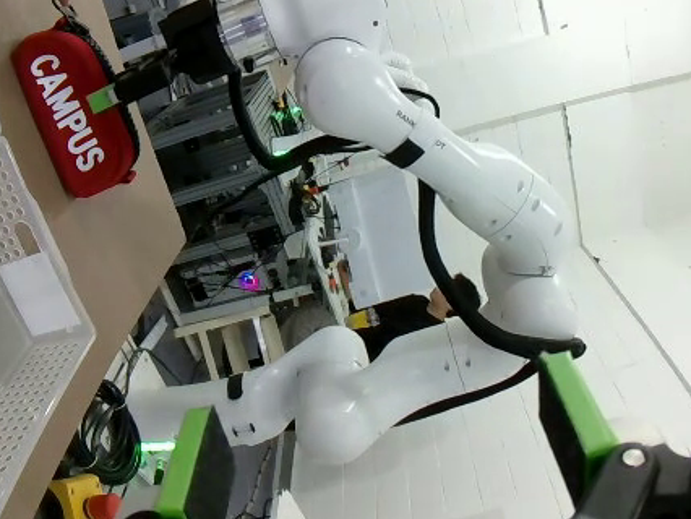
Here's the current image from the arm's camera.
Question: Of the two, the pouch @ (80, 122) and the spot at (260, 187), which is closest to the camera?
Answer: the pouch @ (80, 122)

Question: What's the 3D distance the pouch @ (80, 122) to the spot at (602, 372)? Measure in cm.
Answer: about 308.5 centimetres

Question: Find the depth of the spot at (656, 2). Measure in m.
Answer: about 3.297 metres

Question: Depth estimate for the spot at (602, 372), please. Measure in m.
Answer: about 3.031 metres

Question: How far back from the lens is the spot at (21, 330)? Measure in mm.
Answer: about 513 millimetres

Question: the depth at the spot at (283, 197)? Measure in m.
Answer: about 2.493 metres

